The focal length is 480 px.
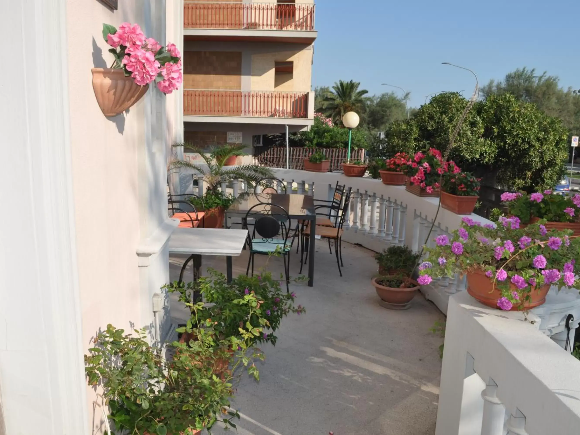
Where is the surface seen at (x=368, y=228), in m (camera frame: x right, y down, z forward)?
(1.12, 0.16, 6.79)

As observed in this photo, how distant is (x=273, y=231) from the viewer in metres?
4.63

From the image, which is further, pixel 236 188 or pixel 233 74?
pixel 233 74

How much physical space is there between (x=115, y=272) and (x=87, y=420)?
66cm

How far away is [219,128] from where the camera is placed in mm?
17454

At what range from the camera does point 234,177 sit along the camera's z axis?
22.9 feet

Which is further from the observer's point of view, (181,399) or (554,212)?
(554,212)

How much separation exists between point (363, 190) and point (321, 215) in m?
1.18

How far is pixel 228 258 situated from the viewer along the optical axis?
384 centimetres

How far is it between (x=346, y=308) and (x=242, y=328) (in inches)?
78.8

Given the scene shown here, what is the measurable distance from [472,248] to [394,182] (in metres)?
3.92

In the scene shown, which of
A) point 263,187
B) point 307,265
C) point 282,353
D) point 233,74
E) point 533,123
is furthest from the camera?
point 233,74

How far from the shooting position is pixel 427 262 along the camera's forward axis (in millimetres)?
2143

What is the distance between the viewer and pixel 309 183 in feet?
25.9

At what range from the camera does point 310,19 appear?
16165 mm

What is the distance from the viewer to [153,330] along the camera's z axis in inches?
105

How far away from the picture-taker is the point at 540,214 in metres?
3.14

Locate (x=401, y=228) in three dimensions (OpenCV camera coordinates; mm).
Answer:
(1409, 140, 6050)

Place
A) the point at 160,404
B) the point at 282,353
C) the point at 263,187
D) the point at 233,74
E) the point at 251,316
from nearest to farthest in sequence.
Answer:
1. the point at 160,404
2. the point at 251,316
3. the point at 282,353
4. the point at 263,187
5. the point at 233,74

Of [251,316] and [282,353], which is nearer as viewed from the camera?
[251,316]

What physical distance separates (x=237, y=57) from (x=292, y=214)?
1340 centimetres

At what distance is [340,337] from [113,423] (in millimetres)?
2143

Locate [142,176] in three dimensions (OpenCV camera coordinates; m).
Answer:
(-0.77, -0.21, 2.50)
